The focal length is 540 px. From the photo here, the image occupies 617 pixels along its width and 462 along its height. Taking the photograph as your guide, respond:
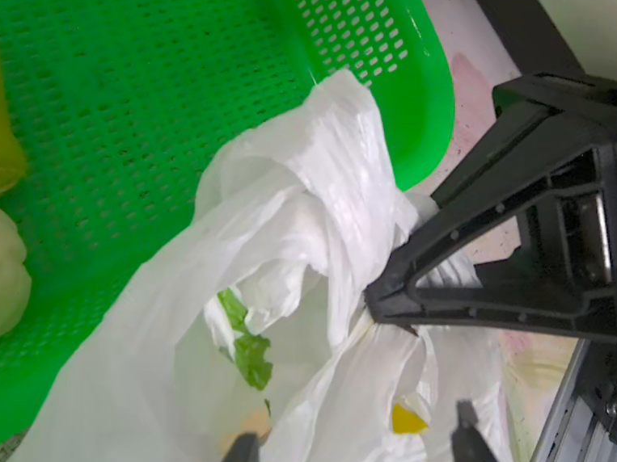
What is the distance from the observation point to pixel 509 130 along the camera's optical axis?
0.173 meters

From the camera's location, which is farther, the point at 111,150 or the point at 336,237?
the point at 111,150

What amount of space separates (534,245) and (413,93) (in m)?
0.187

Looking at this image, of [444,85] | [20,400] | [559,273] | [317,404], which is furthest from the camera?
[444,85]

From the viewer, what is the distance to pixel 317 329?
0.156 metres

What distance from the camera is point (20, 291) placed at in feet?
0.834

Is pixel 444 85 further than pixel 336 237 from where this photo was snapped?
Yes

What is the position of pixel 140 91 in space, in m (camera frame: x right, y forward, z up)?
(-0.101, 0.336, 0.082)

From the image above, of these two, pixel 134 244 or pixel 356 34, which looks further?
pixel 356 34

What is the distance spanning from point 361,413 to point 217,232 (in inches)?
2.41

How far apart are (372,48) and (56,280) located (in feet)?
0.751

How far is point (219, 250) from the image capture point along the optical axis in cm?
14.5

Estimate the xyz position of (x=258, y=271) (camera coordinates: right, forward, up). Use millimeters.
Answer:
(-13, 149, -9)

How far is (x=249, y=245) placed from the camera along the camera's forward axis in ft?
0.480

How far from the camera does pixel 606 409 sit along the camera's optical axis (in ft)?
1.590

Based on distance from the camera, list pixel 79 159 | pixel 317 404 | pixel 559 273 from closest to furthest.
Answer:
1. pixel 317 404
2. pixel 559 273
3. pixel 79 159

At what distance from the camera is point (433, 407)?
0.565 feet

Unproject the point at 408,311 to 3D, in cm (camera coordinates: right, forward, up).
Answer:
(3.1, 16.7, -2.2)

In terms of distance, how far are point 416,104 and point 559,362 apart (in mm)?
272

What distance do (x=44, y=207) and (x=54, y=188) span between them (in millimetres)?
10

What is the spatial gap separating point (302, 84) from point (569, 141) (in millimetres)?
268

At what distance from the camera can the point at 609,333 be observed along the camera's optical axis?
6.45 inches

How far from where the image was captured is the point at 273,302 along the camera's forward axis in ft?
0.487
